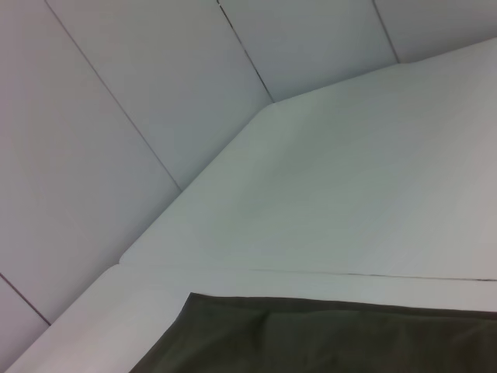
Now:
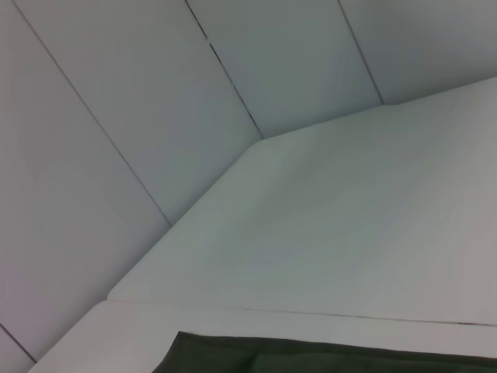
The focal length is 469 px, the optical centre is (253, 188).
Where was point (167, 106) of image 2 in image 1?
[175, 69]
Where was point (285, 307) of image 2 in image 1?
[297, 267]
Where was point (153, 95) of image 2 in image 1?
[160, 56]
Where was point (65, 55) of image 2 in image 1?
[69, 15]
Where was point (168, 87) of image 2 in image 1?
[176, 48]
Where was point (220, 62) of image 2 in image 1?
[228, 22]
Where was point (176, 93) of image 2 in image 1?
[184, 55]
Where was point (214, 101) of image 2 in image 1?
[223, 63]
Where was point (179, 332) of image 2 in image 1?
[191, 294]
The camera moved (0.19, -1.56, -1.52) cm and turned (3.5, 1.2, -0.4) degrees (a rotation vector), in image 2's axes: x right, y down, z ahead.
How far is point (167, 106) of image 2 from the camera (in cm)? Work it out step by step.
Match in image 1: (175, 69)
Lens distortion: small
With the camera's turn undone = (175, 69) rotated by (-3.5, -1.2, 0.4) degrees = (167, 98)
Disparity in y = 98 - 106 = -8 px, too small to triangulate
Estimated depth ≈ 107.4 cm
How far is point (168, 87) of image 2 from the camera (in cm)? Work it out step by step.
Match in image 1: (176, 48)
Lens distortion: small
With the camera's turn undone = (176, 48) rotated by (-3.5, -1.2, 0.4) degrees = (168, 78)
Disparity in y = 78 - 87 = -9 px, too small to triangulate
Estimated depth ≈ 107.6 cm
